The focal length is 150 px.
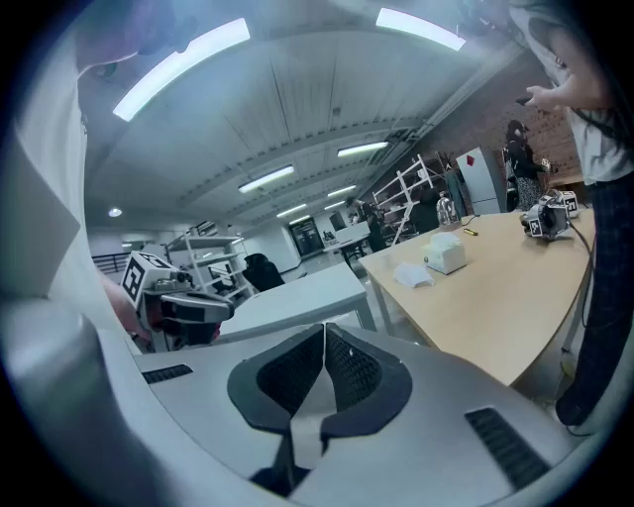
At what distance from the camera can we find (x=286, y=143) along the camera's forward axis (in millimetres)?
2359

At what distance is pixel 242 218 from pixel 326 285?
15.897ft

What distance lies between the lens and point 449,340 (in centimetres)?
18.9

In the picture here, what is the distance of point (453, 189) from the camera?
2.236m

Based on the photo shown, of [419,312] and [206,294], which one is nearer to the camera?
[206,294]

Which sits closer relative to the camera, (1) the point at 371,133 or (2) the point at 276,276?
(2) the point at 276,276

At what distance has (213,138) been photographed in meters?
1.522

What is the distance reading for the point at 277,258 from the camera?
15.969ft

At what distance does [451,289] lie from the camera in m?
0.311

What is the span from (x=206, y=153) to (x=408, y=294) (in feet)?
9.795

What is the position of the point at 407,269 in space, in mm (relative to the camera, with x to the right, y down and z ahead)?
(302, 60, 498)

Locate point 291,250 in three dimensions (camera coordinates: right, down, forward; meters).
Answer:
(-1.034, -0.100, 4.779)

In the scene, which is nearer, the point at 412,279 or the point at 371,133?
the point at 412,279

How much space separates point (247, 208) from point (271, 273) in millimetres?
3603

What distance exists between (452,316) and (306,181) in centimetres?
464.2

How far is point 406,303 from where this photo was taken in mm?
352

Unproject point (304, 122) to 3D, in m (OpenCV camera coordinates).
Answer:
(-0.313, -2.141, 1.980)

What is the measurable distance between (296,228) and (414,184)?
365.0 cm

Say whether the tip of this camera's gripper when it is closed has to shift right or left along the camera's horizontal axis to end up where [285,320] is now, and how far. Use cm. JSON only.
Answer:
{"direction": "left", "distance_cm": 13.5}

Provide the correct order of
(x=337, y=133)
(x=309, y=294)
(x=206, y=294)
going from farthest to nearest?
1. (x=337, y=133)
2. (x=309, y=294)
3. (x=206, y=294)

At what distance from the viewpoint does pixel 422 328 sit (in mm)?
247

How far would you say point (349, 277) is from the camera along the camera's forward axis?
0.726 m

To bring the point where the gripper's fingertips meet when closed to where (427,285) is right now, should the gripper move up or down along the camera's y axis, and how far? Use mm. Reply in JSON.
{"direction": "down", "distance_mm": 42}

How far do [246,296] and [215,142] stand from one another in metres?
3.736

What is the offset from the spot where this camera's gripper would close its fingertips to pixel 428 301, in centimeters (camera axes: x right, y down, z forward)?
(26.5, 6.6, 21.0)

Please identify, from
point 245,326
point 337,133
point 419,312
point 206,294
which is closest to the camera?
point 206,294

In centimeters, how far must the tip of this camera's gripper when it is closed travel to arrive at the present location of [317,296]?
55.0
